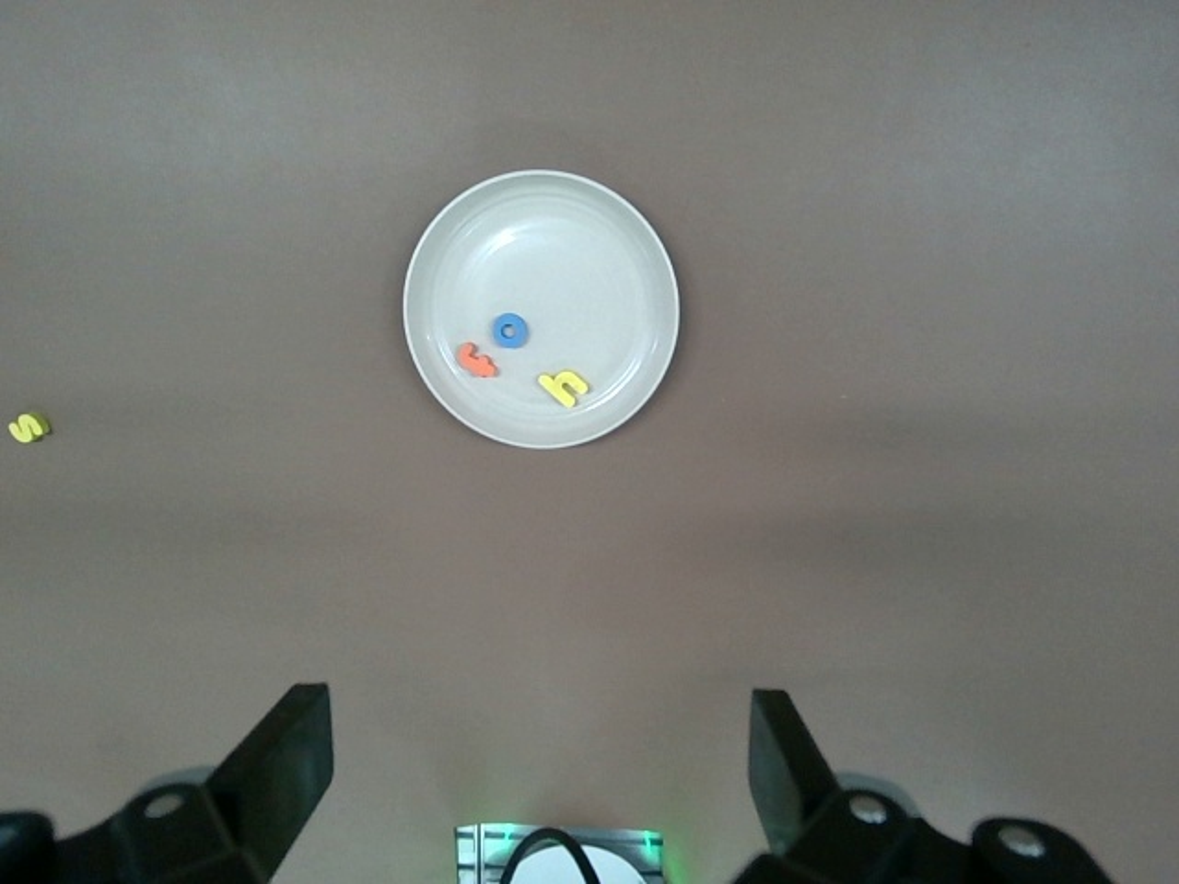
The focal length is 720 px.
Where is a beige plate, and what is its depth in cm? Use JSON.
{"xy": [553, 231], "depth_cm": 51.3}
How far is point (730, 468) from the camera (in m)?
0.566
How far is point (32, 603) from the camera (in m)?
0.612
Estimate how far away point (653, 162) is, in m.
0.504
